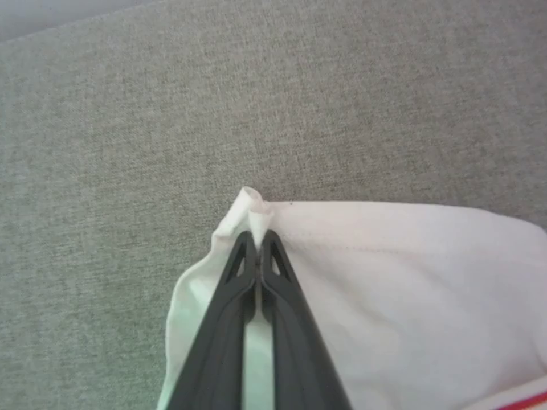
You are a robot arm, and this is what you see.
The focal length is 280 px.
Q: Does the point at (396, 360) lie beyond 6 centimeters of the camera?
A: yes
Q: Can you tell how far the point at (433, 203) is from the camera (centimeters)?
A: 12.0 centimeters
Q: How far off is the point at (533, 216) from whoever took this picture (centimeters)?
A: 11.8 centimeters
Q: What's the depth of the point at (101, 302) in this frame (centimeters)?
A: 11.5 centimeters
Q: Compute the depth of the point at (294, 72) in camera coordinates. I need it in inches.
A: 5.5 inches
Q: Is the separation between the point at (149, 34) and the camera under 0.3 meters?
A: yes
